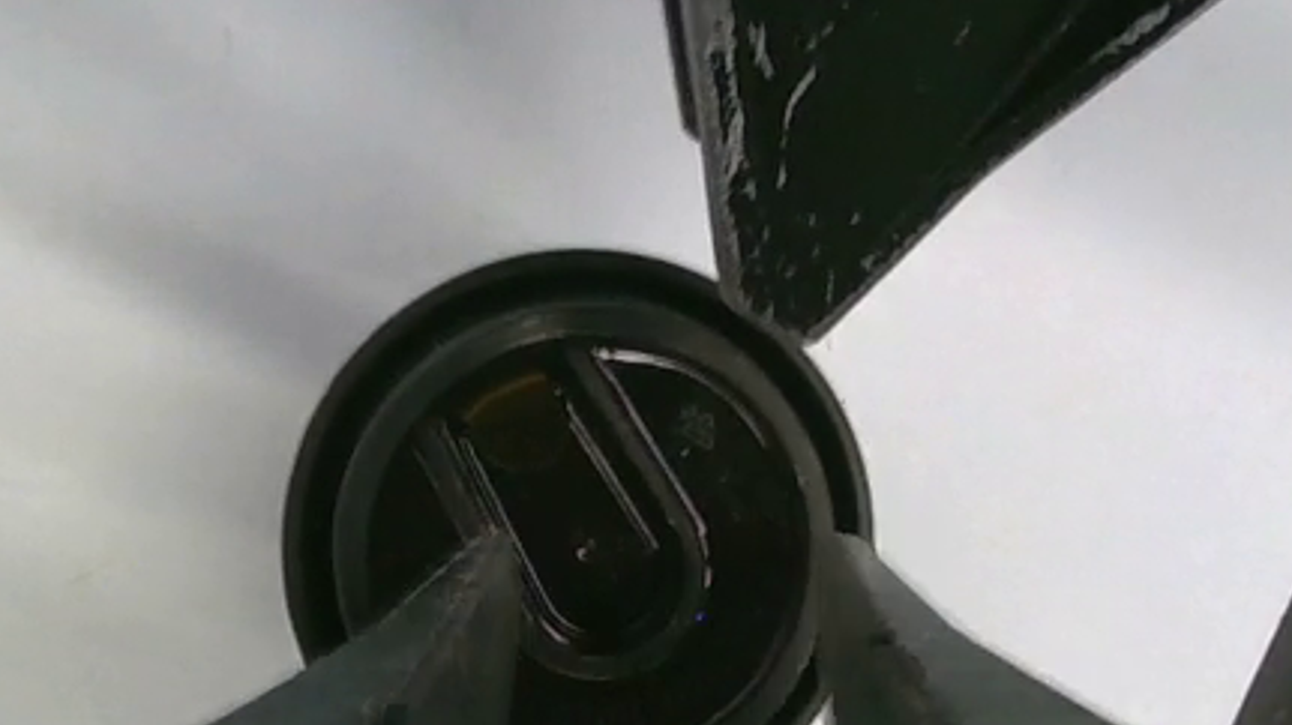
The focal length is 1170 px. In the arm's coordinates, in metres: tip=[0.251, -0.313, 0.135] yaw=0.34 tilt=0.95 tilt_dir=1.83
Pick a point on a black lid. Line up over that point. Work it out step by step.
Black lid: at (577, 402)
Going straight down, the gripper lands at: (650, 559)
Offset right in the image ≈ -0.010 m
Offset up in the image ≈ 0.022 m
Image right, in the arm's axes = (cos(yaw), sin(yaw)) = (cos(0.34), sin(0.34)) = (0.943, 0.333)
Image up, in the arm's axes = (-sin(yaw), cos(yaw)) = (-0.333, 0.943)
Move = offset right × image right + offset up × image up = -0.010 × (0.943, 0.333) + 0.022 × (-0.333, 0.943) = (-0.017, 0.017) m
Goal = tip + move = (0.251, -0.313) + (-0.017, 0.017) = (0.234, -0.296) m
Length of the move = √((-0.017)² + 0.017²) = 0.024 m
Lined up before the move (within 0.02 m)? 0.024 ≥ 0.02, so no
